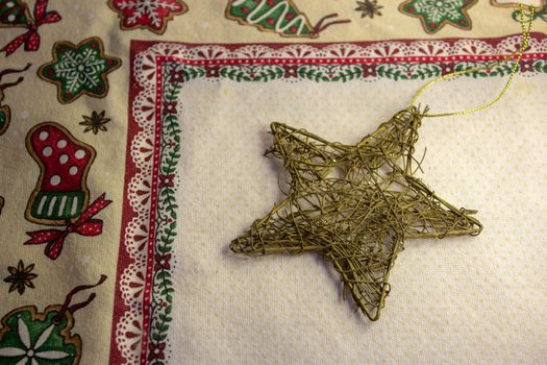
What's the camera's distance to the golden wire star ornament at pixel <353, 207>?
around 29.2 centimetres
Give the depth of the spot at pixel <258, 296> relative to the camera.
around 29.0 centimetres
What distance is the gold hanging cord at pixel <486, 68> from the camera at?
around 31.5 centimetres
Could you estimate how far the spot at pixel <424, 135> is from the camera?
around 30.8 centimetres
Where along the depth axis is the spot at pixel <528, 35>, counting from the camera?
around 32.0 centimetres
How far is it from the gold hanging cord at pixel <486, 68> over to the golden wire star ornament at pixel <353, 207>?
around 8.4 centimetres
